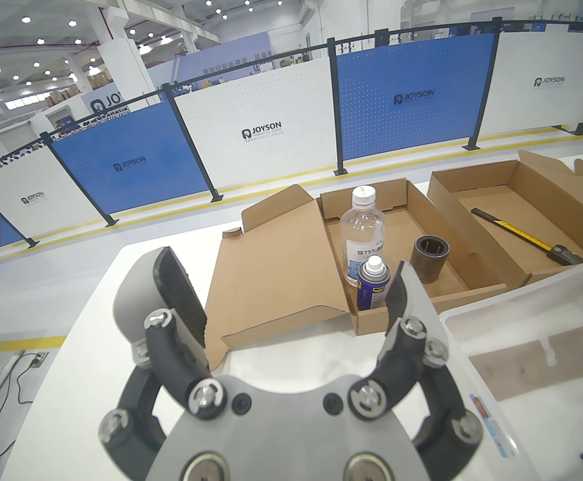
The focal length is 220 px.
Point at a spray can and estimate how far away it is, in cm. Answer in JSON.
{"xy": [373, 273], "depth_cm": 29.3}
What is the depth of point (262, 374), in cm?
32.6
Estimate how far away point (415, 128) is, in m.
2.172
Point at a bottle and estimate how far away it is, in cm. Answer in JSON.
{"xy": [363, 222], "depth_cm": 30.7}
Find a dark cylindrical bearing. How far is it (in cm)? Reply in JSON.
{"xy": [430, 253], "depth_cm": 35.7}
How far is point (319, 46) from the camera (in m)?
1.765
